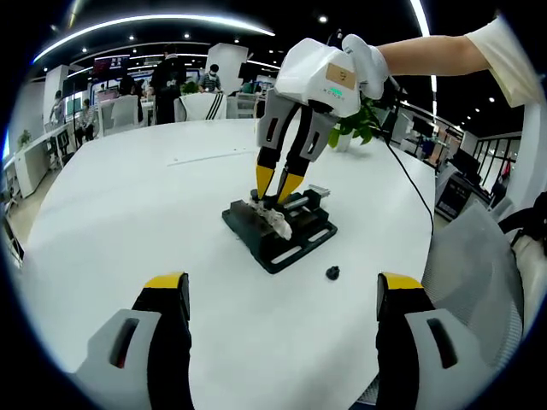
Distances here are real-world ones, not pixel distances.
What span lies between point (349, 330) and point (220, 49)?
6.172m

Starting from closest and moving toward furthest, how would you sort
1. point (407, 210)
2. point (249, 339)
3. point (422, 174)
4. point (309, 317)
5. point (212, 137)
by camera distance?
point (249, 339) → point (309, 317) → point (407, 210) → point (212, 137) → point (422, 174)

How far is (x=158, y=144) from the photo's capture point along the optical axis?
1.745ft

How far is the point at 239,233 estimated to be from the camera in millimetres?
246

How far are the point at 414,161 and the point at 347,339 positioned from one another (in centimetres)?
154.0

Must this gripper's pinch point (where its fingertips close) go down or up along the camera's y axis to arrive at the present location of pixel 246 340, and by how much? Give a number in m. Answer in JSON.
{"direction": "down", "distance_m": 0.081}

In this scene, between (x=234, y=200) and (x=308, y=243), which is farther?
(x=234, y=200)

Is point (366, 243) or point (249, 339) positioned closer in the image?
point (249, 339)

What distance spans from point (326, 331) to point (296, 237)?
5.61 inches

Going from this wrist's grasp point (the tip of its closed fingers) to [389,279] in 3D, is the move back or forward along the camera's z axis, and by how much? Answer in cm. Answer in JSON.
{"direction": "back", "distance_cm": 2.8}

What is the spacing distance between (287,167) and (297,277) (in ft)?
0.451

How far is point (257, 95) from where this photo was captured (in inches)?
117.54

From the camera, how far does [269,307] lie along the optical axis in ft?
0.567

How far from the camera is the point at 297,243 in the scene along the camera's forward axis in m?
0.263

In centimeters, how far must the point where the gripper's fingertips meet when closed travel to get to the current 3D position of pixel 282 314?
8.5

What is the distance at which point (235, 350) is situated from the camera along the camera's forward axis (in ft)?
0.404

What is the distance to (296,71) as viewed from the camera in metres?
0.111

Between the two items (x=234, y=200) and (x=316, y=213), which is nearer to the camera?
(x=316, y=213)

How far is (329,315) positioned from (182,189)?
1.118ft

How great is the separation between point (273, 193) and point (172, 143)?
1.492 ft

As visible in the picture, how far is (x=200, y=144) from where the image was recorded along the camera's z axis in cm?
57.2

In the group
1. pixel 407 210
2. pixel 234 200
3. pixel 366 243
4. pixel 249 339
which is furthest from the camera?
pixel 407 210

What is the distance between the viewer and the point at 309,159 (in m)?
0.203

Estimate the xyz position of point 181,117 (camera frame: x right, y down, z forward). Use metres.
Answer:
(-0.588, -0.485, 0.878)

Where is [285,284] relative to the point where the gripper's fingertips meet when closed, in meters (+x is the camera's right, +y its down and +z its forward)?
(0.002, 0.046, 0.087)

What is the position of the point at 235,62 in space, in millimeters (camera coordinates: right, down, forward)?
(-1352, -4074, 4151)

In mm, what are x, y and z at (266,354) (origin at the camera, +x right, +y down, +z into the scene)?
(-14, 149, 126)
